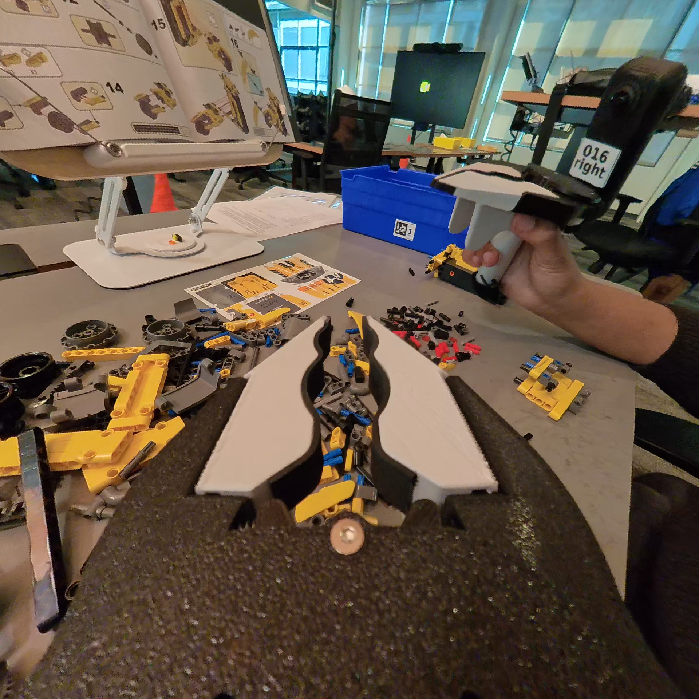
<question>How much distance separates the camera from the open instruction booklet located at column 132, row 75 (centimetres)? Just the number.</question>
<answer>26.3</answer>
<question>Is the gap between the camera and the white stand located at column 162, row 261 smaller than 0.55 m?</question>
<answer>Yes.</answer>
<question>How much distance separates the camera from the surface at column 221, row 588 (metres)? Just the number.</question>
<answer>0.045</answer>
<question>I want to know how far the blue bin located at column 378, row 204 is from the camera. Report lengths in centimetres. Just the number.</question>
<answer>53.7</answer>
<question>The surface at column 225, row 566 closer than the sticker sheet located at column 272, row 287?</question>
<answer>Yes.</answer>
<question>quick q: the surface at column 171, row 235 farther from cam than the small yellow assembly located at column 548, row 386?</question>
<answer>Yes.</answer>
